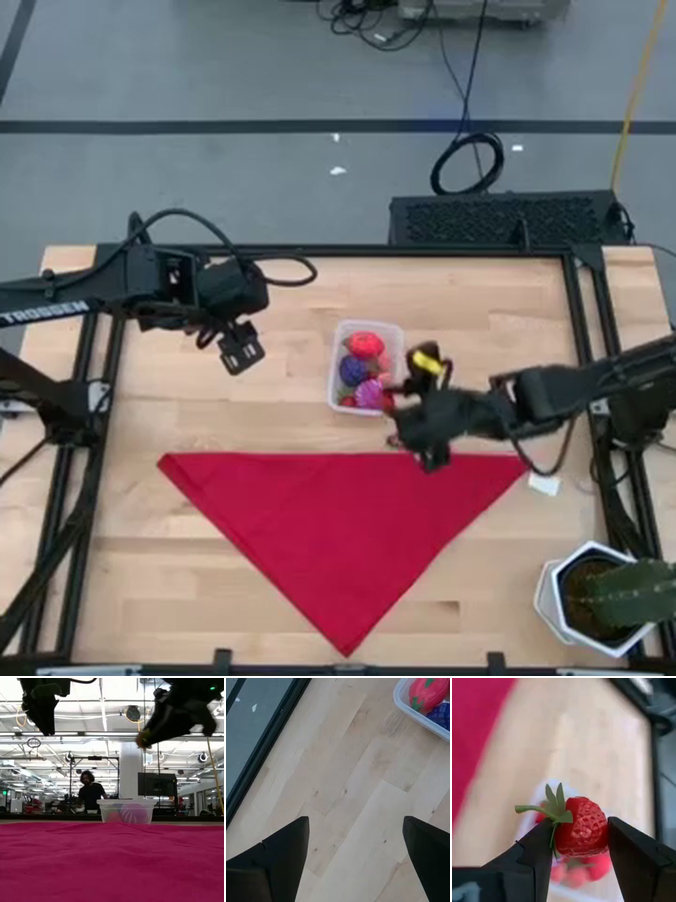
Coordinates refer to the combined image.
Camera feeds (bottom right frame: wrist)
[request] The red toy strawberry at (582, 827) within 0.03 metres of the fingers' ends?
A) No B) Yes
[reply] B) Yes
